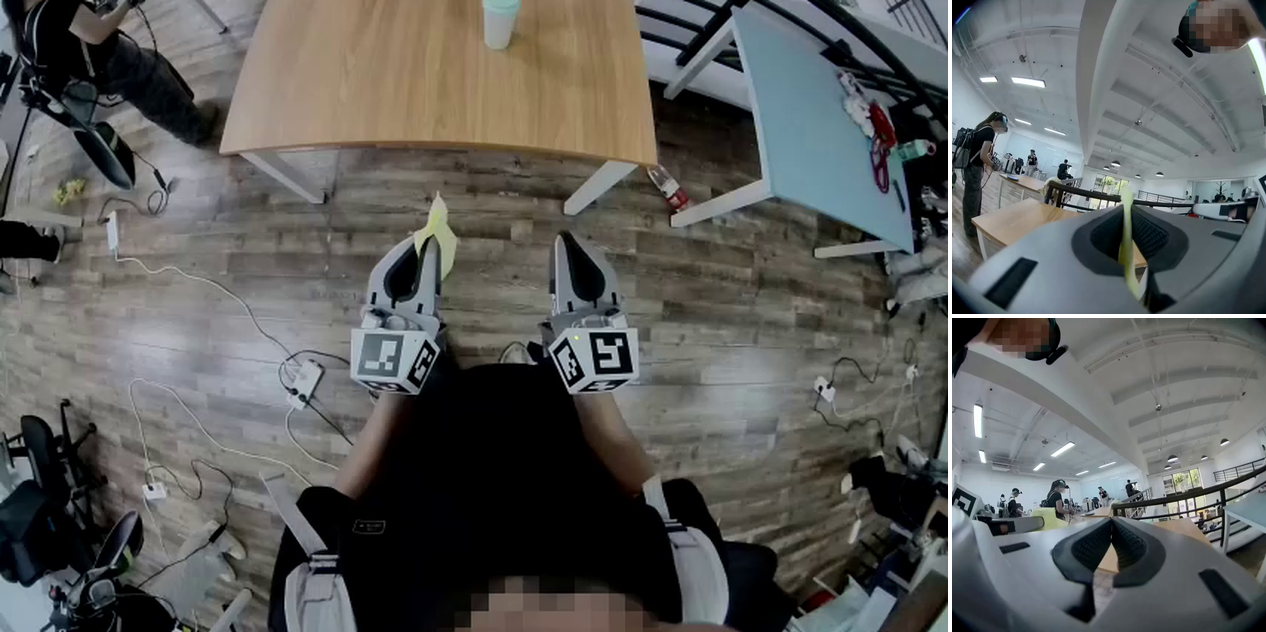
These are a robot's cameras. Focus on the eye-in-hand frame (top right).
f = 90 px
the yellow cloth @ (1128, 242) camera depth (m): 0.08
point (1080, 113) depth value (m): 1.54
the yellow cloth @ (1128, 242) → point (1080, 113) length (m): 1.77
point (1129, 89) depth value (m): 2.32
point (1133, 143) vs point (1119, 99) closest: point (1119, 99)
